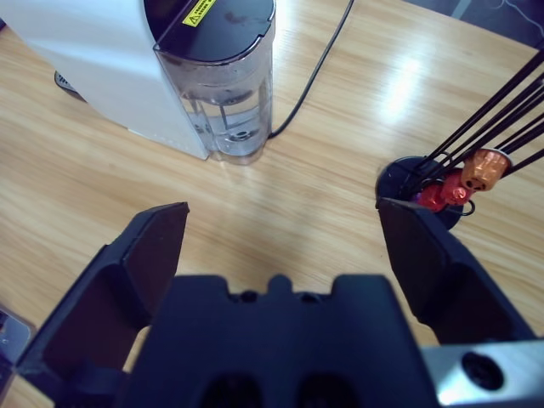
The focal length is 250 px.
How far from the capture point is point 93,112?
0.37m

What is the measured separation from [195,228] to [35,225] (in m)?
0.21

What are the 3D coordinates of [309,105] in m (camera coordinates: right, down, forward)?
(0.045, -0.163, 0.373)

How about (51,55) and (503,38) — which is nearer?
(51,55)

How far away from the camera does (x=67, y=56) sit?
0.24 metres

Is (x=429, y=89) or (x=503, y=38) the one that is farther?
(x=503, y=38)

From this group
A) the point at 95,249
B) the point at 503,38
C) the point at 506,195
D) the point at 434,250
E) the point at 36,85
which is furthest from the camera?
the point at 503,38

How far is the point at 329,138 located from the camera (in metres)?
0.36

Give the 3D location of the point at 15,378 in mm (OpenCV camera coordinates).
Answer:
(-299, 184, 267)

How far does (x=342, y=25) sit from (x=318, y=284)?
1.357 ft

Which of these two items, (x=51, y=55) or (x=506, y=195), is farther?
(x=506, y=195)

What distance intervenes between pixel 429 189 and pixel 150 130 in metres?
0.34

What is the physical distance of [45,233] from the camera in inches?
12.41

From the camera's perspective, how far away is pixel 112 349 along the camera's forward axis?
0.07 m

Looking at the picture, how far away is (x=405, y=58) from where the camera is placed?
400 millimetres

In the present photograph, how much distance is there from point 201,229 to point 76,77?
0.22 meters

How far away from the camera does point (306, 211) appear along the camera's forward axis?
328mm

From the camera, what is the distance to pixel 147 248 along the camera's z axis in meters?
0.08

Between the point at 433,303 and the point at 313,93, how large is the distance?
36.7 centimetres

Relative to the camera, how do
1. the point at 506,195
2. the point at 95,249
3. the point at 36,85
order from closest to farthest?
the point at 95,249, the point at 506,195, the point at 36,85

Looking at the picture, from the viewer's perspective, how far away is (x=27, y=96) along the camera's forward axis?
37.4 cm

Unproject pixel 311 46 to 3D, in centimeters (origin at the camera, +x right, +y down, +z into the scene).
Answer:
(5.2, -27.3, 40.4)

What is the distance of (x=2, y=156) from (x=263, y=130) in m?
0.38
